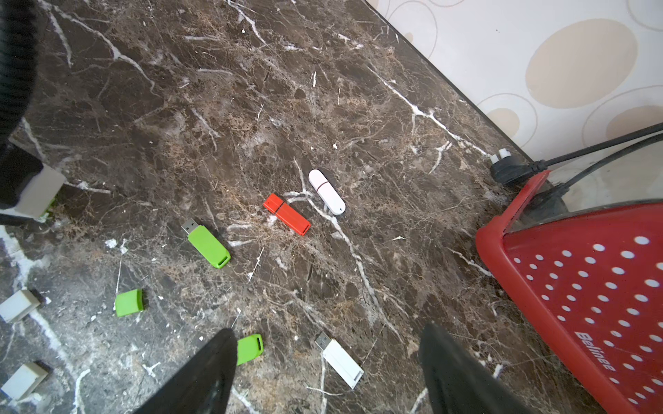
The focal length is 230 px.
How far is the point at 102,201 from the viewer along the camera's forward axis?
0.227 metres

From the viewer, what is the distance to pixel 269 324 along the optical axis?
0.226m

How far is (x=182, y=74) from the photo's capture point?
28.9 centimetres

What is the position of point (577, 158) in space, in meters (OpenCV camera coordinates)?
(0.306, -0.054, 0.287)

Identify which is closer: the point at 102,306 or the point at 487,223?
the point at 102,306

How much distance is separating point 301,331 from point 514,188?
35.9 cm

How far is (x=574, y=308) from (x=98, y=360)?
436 mm

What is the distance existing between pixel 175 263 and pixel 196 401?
0.193 metres

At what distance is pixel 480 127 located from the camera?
1.233ft

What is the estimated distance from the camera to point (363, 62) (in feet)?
1.193

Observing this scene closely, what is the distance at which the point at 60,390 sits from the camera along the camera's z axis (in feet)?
0.596

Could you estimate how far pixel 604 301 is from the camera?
20.6 centimetres

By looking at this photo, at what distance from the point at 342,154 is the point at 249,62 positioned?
17.5 centimetres

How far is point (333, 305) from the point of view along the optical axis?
0.800 ft

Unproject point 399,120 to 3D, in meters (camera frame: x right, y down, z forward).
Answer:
(0.100, -0.118, 0.343)

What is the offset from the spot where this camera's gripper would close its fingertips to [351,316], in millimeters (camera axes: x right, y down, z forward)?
(21, 58, 149)

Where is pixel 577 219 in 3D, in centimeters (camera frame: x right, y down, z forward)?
(21.8, 1.1, 20.5)

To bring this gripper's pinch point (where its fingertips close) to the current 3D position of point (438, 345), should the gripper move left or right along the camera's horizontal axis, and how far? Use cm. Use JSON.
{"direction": "right", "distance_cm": 3.7}

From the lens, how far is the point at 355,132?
0.320 m

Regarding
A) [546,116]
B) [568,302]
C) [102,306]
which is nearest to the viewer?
[102,306]

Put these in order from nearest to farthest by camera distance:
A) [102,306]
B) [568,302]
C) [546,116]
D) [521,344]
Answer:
[102,306]
[568,302]
[521,344]
[546,116]

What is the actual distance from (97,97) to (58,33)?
96mm

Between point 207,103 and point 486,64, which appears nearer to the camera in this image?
point 207,103

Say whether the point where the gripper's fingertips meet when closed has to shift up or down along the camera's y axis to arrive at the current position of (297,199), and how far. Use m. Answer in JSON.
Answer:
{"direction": "up", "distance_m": 0.058}

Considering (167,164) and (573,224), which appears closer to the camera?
(573,224)

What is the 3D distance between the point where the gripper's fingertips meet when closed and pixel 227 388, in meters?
0.042

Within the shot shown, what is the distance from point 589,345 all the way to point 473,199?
179mm
